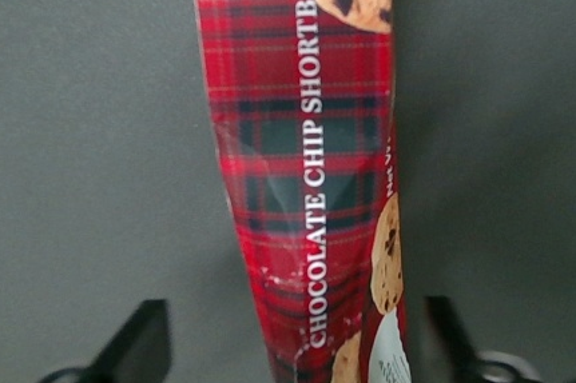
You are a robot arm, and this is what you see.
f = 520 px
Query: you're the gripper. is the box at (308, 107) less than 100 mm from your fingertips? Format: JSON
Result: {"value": true}
